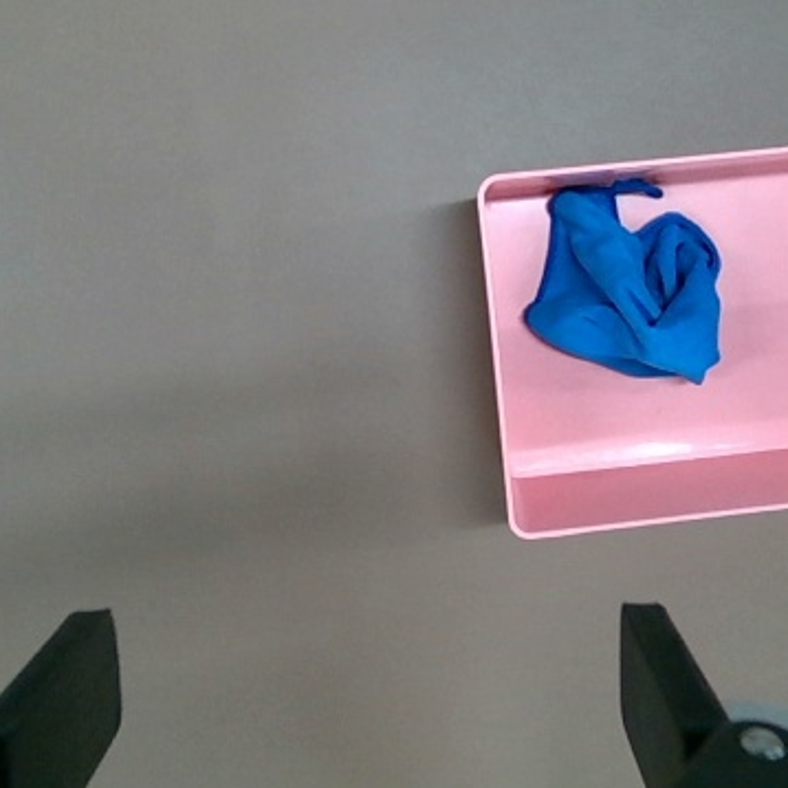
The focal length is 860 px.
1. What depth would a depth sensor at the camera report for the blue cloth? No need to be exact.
59 cm
